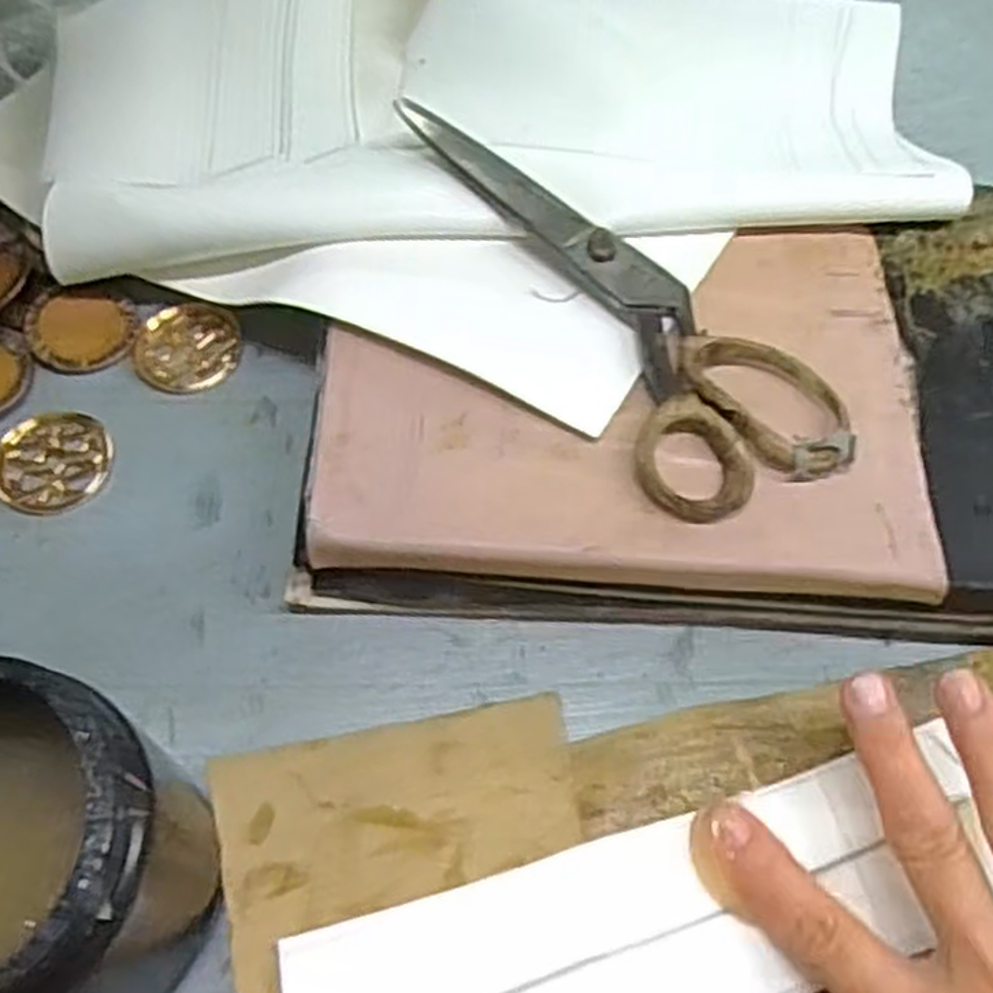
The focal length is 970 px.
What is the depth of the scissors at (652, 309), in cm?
38.6
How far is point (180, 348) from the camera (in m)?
0.425
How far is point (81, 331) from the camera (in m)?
0.423
